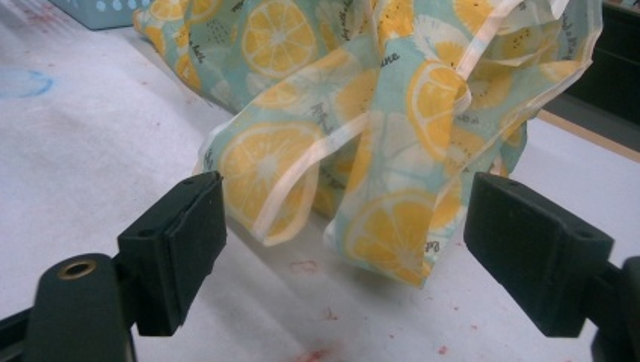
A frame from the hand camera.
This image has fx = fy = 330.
Input: Give me the range from the camera to the spot at pixel (x=423, y=335). (in metres)
Output: Approx. 0.156 m.
Input: Identify the one closer to the camera: the spot at pixel (x=473, y=225) or the spot at pixel (x=393, y=312).
Output: The spot at pixel (x=473, y=225).
Input: Between the spot at pixel (x=423, y=335) and the spot at pixel (x=575, y=251), how far is it (metres)?
Output: Approx. 0.108 m.
Input: Say which is more distant from the camera: the spot at pixel (x=587, y=189) or the spot at pixel (x=529, y=214).
Output: The spot at pixel (x=587, y=189).
Input: Camera-to-spot at pixel (x=33, y=282) range (metres)?
Output: Approx. 0.138 m.
